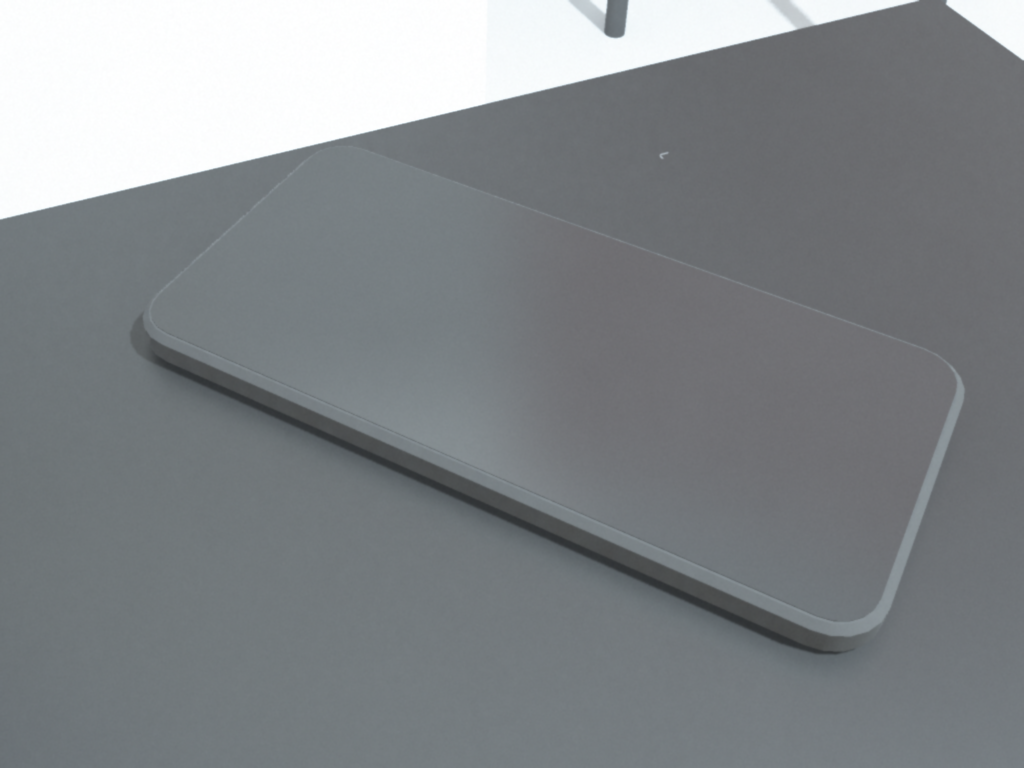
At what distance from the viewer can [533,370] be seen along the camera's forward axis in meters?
0.24

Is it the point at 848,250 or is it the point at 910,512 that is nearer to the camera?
the point at 910,512

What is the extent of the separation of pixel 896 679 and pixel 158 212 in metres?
0.19

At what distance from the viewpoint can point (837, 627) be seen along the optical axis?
0.656 ft

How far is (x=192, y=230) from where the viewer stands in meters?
0.28

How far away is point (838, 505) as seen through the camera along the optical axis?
217mm

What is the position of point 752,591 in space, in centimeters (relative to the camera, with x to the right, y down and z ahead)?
(4.2, 3.6, 20.4)

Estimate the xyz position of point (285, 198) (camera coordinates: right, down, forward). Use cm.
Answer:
(-5.3, -4.3, 27.3)

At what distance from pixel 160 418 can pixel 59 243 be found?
6.3 centimetres

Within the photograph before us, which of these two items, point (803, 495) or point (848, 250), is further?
point (848, 250)

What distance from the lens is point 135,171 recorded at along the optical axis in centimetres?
69.6

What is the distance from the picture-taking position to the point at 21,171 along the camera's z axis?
2.178 ft

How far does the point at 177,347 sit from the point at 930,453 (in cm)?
15.2

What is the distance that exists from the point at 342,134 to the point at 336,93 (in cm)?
3.1

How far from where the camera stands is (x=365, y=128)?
747mm

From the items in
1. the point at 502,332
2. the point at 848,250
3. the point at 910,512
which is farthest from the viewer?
the point at 848,250

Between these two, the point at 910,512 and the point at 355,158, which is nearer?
the point at 910,512

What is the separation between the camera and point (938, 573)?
217mm

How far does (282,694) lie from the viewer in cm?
19.6

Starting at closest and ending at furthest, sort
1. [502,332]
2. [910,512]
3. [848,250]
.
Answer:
[910,512] < [502,332] < [848,250]

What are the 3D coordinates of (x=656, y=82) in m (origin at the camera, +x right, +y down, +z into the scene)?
(0.040, -0.084, 0.327)

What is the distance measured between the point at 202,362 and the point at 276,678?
0.07 m

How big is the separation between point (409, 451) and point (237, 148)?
1.761 ft
